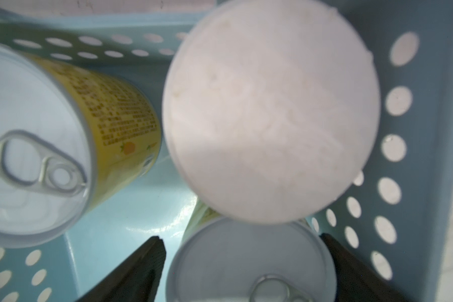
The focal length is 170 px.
Determine the axial distance between the fingertips and the light-blue basket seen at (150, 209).
1. 0.04 metres
2. 0.01 metres
3. 0.02 metres
1
Do I correct left or right to get aligned with the light-blue basket?
1. right
2. left
2
